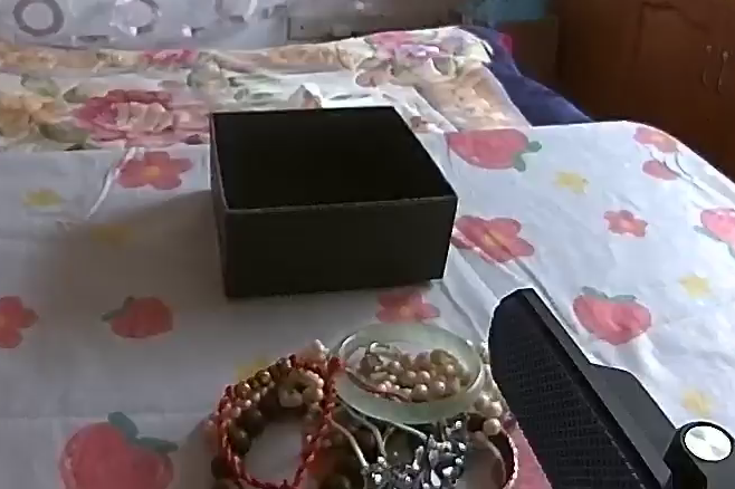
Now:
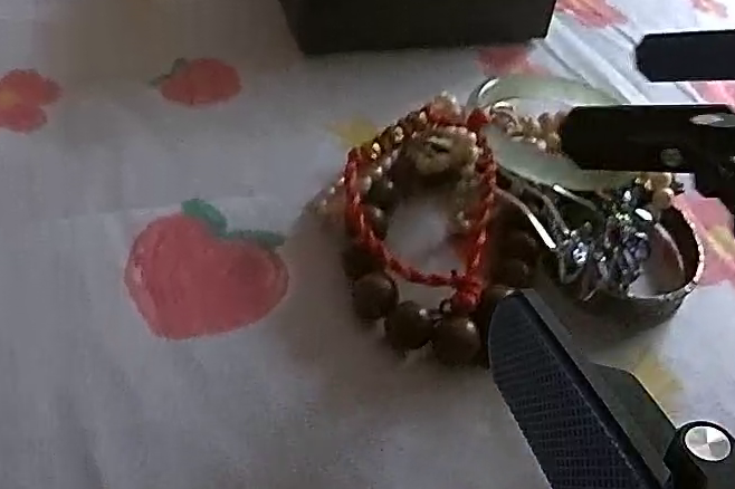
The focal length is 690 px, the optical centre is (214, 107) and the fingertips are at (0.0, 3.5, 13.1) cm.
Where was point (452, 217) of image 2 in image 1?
[304, 439]
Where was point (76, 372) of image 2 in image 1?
out of view
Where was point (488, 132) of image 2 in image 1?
[338, 377]
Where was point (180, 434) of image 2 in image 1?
out of view
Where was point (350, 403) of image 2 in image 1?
out of view
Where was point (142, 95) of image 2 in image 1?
[96, 326]
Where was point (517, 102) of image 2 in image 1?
[396, 341]
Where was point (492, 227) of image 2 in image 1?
[323, 451]
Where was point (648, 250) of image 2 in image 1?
[463, 470]
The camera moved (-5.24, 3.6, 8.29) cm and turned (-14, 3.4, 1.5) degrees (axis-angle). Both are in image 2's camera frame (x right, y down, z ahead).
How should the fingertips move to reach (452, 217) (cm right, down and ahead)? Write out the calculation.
In image 1: (304, 439)
Lens distortion: noticeable, but triangulation still works here
Corrected for the turn = (304, 439) rotated by (14, -3.4, -1.5) degrees = (263, 247)
Disparity in x = 263 - 452 = -189 px
Pixels from centre = 263 - 214 = 49 px
Depth = (focal length * move right - pixels from centre * move ahead) / disparity = (690 * (-5.24) - 49 * 8.29) / (-189) = (-3615.6 - 406.21) / (-189) = -4021.81 / (-189) = 21.3 cm
Right of the camera ~ 7.7 cm
Down from the camera ~ 3.6 cm
From the fingertips = (right, down, depth) - fingertips = (7.7, 3.6, 21.3) - (0.0, 3.5, 13.1) = (7.7, 0.1, 8.2) cm
Between the fingers? no
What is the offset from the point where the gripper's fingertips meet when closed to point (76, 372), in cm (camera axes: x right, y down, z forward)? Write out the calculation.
In image 1: out of view, so can't triangulate
Depth by eye ~ 17.5 cm
Right of the camera ~ -3.8 cm
Down from the camera ~ 7.2 cm
From the fingertips = (right, down, depth) - fingertips = (-3.8, 7.2, 17.5) - (0.0, 3.5, 13.1) = (-3.8, 3.7, 4.4) cm
Between the fingers? no
